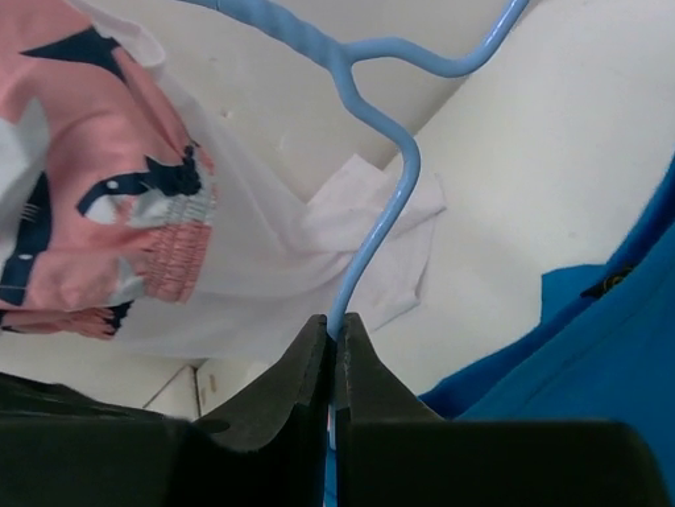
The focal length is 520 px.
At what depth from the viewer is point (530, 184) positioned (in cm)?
40.9

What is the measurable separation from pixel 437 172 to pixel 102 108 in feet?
1.053

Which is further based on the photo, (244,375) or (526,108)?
(244,375)

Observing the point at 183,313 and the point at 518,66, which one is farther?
the point at 518,66

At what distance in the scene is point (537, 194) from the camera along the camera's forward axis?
40.0cm

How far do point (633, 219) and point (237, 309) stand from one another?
0.319 metres

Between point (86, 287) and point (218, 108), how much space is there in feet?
0.907

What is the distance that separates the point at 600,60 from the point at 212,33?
0.332 metres

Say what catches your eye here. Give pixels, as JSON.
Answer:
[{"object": "pale-blue hanger", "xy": [380, 221]}]

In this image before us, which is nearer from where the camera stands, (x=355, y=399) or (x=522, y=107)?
(x=355, y=399)

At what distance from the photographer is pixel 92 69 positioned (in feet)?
0.861

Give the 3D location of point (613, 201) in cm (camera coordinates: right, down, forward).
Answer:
(18.9, -3.6, 34.8)

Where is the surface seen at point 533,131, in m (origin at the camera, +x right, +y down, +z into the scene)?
(0.167, -0.104, 0.437)

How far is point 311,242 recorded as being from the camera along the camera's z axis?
1.652 ft

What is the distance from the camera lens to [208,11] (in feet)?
1.487

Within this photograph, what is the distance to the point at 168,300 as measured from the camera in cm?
29.8

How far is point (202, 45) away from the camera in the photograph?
0.466m

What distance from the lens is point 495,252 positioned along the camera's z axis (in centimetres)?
40.1
